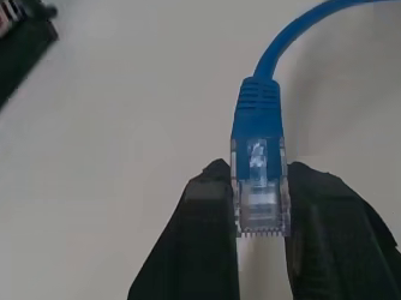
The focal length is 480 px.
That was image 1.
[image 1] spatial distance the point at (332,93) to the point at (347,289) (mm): 164
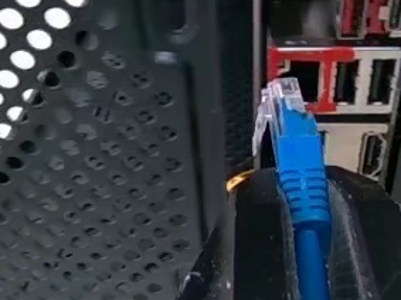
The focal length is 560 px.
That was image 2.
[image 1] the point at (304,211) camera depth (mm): 78
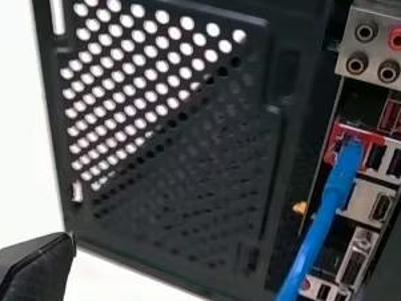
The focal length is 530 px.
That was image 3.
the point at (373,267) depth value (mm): 234
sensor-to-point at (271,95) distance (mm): 204
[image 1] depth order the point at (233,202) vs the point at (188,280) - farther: point at (233,202)
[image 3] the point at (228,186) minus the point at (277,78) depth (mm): 41
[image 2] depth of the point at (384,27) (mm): 127
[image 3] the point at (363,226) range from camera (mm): 224
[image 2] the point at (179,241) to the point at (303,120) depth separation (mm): 70
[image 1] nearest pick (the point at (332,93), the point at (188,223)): point at (188,223)
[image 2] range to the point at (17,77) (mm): 138
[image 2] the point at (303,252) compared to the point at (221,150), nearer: point at (303,252)
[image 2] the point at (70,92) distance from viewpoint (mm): 140
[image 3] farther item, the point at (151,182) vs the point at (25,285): point at (151,182)
